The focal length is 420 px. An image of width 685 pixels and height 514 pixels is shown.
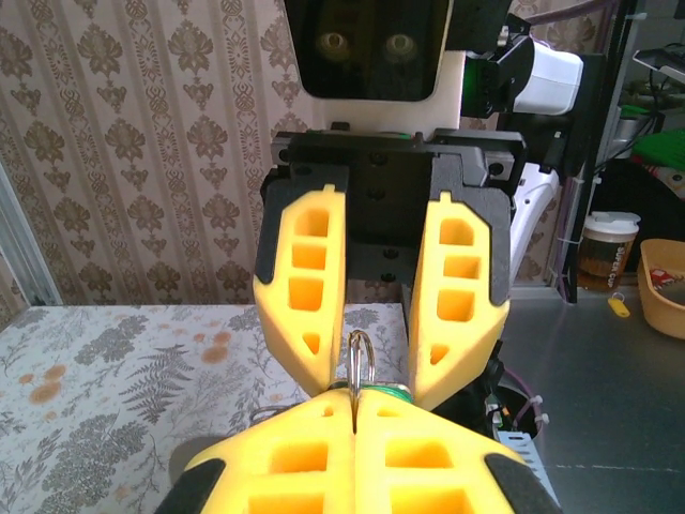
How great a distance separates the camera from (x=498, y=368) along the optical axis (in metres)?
0.444

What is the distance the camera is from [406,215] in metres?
0.165

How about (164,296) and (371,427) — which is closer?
(371,427)

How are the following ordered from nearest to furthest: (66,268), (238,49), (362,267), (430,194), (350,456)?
1. (350,456)
2. (430,194)
3. (362,267)
4. (238,49)
5. (66,268)

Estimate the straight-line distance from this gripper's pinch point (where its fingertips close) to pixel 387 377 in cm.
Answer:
53.4

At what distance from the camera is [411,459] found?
7.4 cm

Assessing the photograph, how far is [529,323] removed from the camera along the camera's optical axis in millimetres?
699

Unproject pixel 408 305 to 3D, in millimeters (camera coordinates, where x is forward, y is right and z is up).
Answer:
(752, 112, -86)

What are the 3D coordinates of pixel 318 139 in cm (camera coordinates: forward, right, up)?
(15.4, -1.0, 4.3)

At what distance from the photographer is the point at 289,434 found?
2.85 inches

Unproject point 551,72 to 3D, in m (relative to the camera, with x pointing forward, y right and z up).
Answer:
(0.376, 0.187, 0.169)

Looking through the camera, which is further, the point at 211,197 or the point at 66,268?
the point at 66,268

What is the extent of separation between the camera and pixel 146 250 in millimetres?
801

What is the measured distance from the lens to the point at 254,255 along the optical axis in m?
0.800

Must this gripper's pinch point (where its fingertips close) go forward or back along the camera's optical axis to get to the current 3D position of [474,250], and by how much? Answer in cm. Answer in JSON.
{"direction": "forward", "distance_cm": 3.3}

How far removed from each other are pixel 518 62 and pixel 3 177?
859 mm

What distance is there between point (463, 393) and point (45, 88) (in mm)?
774

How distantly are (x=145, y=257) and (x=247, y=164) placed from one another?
292 mm

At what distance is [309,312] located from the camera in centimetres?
12.0

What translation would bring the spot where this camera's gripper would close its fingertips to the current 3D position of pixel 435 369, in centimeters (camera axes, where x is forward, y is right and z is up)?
(1.6, 2.2, 0.5)

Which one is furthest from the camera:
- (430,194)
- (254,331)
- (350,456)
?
(254,331)

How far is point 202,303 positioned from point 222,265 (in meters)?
0.109

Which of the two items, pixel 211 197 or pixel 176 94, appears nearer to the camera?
pixel 176 94

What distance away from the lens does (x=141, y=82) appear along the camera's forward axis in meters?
0.652

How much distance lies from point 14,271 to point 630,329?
1113 millimetres

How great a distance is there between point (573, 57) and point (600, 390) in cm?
43.1

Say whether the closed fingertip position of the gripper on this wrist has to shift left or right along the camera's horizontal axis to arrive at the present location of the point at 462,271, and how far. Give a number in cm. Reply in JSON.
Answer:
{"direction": "right", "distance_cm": 3.4}
